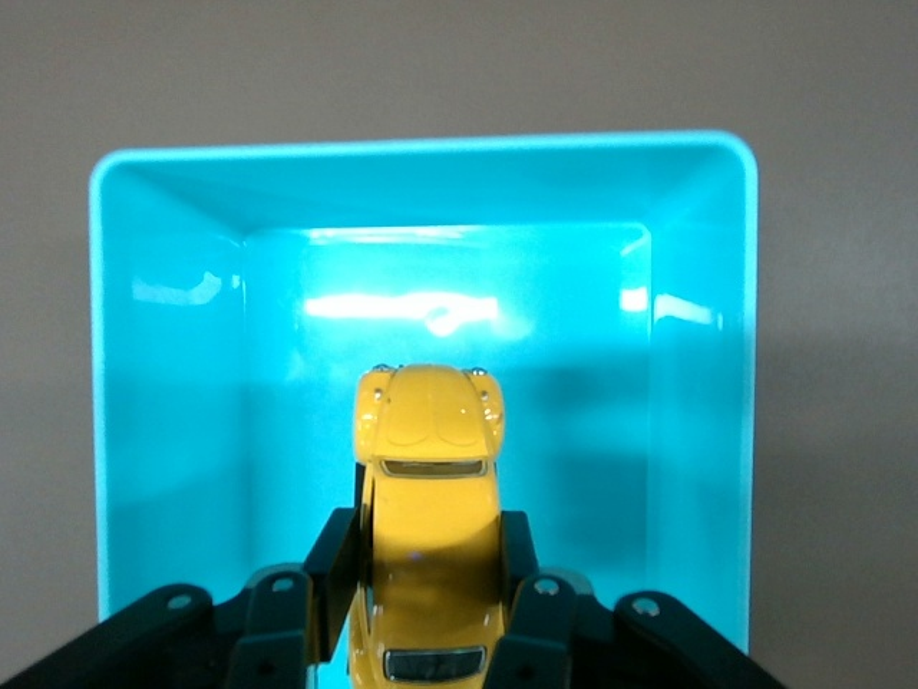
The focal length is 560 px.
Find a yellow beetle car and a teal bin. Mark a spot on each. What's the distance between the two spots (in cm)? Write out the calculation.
Yellow beetle car: at (428, 429), depth ≈ 15.0 cm
Teal bin: at (578, 266), depth ≈ 29.1 cm
Offset in the image plane ≈ 9.6 cm
Depth offset = 29.1 - 15.0 = 14.1 cm
Total distance = sqrt(offset in the image plane^2 + depth offset^2) = sqrt(9.6^2 + 14.1^2) = 17.1 cm
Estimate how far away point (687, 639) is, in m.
0.10
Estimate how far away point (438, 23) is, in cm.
29.4
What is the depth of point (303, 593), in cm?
11.3
